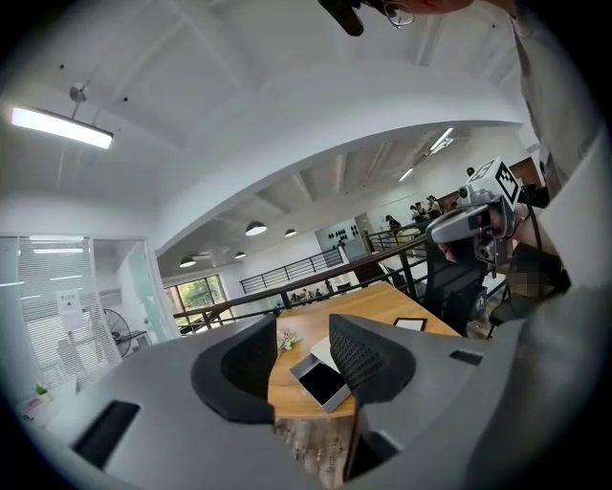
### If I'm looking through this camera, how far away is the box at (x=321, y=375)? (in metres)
That's 0.42 metres.

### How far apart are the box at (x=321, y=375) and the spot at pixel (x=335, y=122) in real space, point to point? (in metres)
Estimated: 1.94 metres.

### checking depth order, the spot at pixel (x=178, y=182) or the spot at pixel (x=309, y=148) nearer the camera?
The spot at pixel (x=309, y=148) is closest.

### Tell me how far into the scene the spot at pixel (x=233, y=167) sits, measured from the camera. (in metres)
Looks like 1.46 metres.

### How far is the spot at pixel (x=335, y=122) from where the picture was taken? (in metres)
That's 1.22 metres.

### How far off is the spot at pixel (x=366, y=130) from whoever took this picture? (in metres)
Looks like 1.16 metres.

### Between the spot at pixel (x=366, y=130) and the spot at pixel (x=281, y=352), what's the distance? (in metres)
My estimate is 1.95 metres.

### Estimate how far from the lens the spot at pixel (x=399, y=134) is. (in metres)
1.19 metres, roughly.

